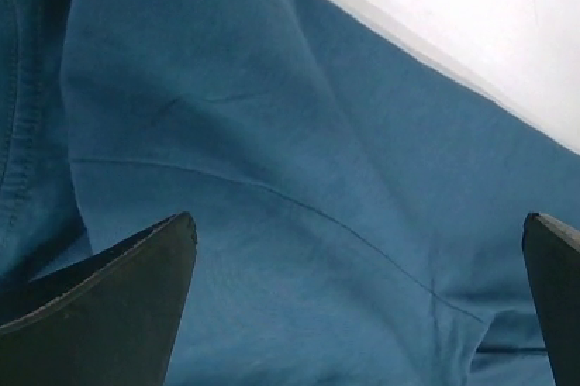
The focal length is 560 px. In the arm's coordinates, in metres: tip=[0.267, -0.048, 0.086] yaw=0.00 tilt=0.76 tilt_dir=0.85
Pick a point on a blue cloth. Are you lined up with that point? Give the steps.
Blue cloth: at (140, 72)
Going straight down, the gripper lands at: (261, 162)
Gap right in the image ≈ -0.038 m
Gap up in the image ≈ 0.037 m
Image right, in the arm's axes = (cos(yaw), sin(yaw)) = (cos(0.00), sin(0.00)) = (1.000, 0.000)
Image up, in the arm's axes = (-sin(yaw), cos(yaw)) = (0.000, 1.000)
Move = gap right × image right + gap up × image up = -0.038 × (1.000, 0.000) + 0.037 × (0.000, 1.000) = (-0.038, 0.037) m
New position = tip + move = (0.267, -0.048) + (-0.038, 0.037) = (0.229, -0.011) m
Length of the move = √((-0.038)² + 0.037²) = 0.053 m
Lined up (within 0.02 m)? 0.053 ≥ 0.02, so no
